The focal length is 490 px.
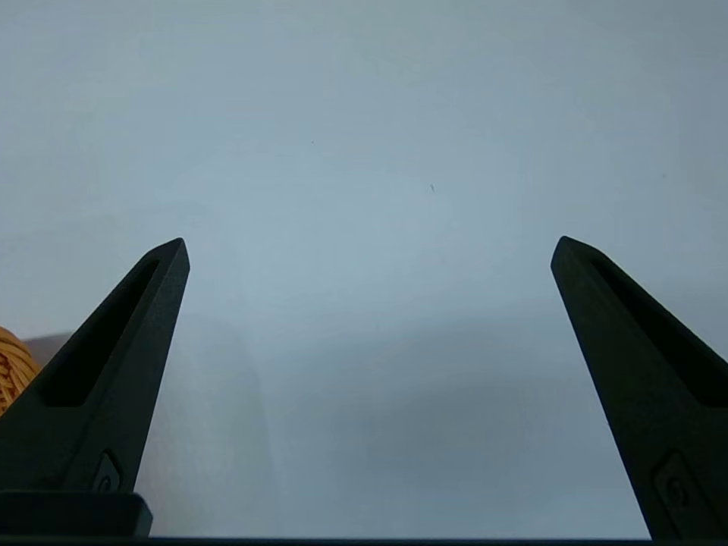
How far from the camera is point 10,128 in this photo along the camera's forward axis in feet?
1.035

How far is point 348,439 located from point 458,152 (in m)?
0.183

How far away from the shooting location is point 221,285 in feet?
0.984

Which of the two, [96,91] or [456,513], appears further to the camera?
[96,91]

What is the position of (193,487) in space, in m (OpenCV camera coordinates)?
(-0.105, 0.132, 0.291)

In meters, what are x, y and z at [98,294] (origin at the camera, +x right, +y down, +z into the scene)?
(-0.172, 0.014, 0.303)

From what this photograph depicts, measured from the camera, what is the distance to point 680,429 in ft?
0.270

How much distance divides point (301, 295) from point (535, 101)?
0.182 metres

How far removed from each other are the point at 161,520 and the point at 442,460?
6.90 inches

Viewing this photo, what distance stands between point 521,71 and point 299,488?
0.283 metres

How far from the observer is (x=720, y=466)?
74 mm

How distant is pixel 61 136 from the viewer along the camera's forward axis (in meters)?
0.313

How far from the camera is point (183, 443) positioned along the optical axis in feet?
0.961

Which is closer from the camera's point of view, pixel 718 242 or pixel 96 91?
pixel 718 242

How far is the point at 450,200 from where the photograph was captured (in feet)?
0.977

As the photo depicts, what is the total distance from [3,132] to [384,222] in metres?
0.268

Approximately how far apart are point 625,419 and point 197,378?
253mm

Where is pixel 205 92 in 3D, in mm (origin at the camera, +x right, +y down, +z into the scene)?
(-104, -117, 311)

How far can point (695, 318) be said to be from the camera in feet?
0.939

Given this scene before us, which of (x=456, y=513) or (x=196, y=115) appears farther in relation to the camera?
(x=196, y=115)

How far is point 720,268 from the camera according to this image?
0.288m
